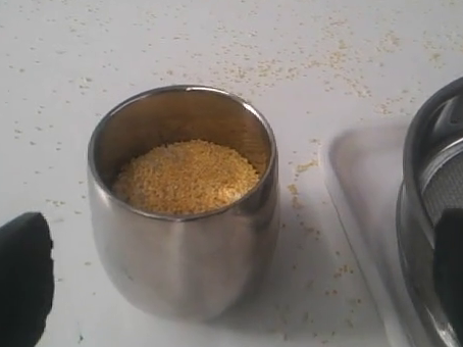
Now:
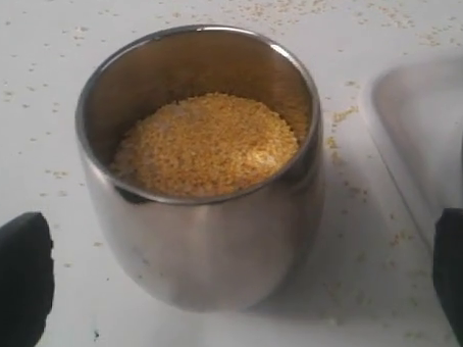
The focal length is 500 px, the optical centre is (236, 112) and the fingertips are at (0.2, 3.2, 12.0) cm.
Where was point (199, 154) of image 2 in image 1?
[180, 188]
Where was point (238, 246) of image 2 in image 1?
[204, 259]
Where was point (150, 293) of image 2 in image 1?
[131, 301]
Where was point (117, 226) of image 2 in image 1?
[111, 237]
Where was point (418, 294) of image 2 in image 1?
[354, 317]
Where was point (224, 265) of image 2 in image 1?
[193, 275]
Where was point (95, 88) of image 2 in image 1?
[105, 128]
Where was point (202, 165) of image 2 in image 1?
[182, 197]
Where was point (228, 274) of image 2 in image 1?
[196, 283]
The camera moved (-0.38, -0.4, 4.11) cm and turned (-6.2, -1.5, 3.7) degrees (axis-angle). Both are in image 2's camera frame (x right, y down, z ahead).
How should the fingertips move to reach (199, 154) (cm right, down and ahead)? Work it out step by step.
Same point in image 1: (180, 188)
Lens distortion: small
With the camera's turn undone = (180, 188) rotated by (6.2, 1.5, -3.7) degrees = (197, 136)
Parallax in y = 136 - 154 = -18 px
Pixels from centre = 136 - 112 = 24 px
Depth = (focal length * move down - pixels from centre * move ahead) / parallax = (500 * (-0.4) - 24 * 4.11) / (-18) = (-200 - 98.64) / (-18) = -298.64 / (-18) = 16.6 cm
Right of the camera = (x - centre x) * depth / focal length = (199 - 236) * 16.6 / 500 = -1.2 cm
Down from the camera = (y - centre y) * depth / focal length = (154 - 112) * 16.6 / 500 = 1.4 cm
From the fingertips = (right, down, depth) - fingertips = (-1.2, 1.4, 16.6) - (0.2, 3.2, 12.0) = (-1.4, -1.8, 4.6) cm
Is that point where the fingertips would close? no
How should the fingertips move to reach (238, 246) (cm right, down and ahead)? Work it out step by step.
Same point in image 1: (204, 259)
Lens distortion: small
With the camera's turn undone = (204, 259) rotated by (6.2, 1.5, -3.7) degrees = (225, 203)
Parallax in y = 203 - 246 = -43 px
Pixels from centre = 203 - 112 = 91 px
Depth = (focal length * move down - pixels from centre * move ahead) / parallax = (500 * (-0.4) - 91 * 4.11) / (-43) = (-200 - 374.01) / (-43) = -574.01 / (-43) = 13.3 cm
Right of the camera = (x - centre x) * depth / focal length = (238 - 236) * 13.3 / 500 = 0.1 cm
Down from the camera = (y - centre y) * depth / focal length = (246 - 112) * 13.3 / 500 = 3.6 cm
From the fingertips = (right, down, depth) - fingertips = (0.1, 3.6, 13.3) - (0.2, 3.2, 12.0) = (-0.1, 0.4, 1.3) cm
Is that point where the fingertips would close? maybe
